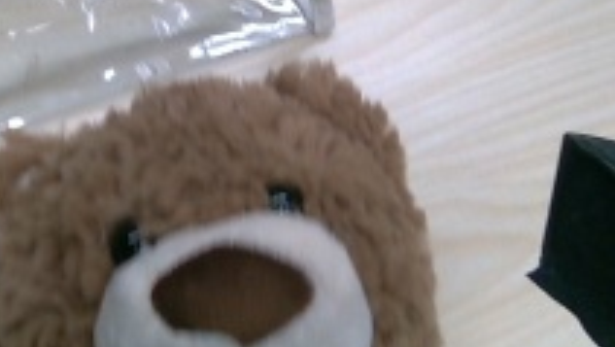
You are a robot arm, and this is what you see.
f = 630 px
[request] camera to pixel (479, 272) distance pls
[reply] Approximately 0.283 metres.
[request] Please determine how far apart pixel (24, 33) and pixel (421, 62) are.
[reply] Around 0.194 metres.
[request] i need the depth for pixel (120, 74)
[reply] Maybe 0.285 metres.
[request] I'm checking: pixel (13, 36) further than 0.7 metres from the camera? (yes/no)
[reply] no
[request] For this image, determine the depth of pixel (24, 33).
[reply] 0.283 metres.
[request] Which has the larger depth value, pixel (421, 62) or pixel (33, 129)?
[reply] pixel (421, 62)
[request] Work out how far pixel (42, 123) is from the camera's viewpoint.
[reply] Maybe 0.268 metres.
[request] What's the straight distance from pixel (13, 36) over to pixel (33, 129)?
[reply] roughly 0.052 metres
